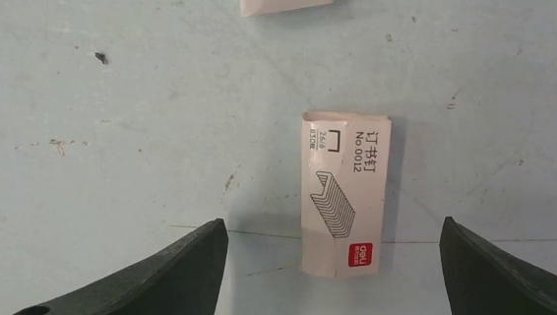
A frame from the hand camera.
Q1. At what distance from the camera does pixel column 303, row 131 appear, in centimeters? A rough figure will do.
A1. That's 14cm.

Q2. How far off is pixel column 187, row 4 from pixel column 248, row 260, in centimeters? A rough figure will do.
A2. Just about 9cm.

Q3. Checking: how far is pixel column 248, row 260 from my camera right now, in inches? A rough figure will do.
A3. About 6in.

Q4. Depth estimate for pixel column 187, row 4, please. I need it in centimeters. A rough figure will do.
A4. I'd estimate 15cm.

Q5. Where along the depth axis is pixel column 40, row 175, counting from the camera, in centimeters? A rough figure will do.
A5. Looks like 16cm.

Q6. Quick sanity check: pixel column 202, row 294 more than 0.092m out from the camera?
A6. Yes.

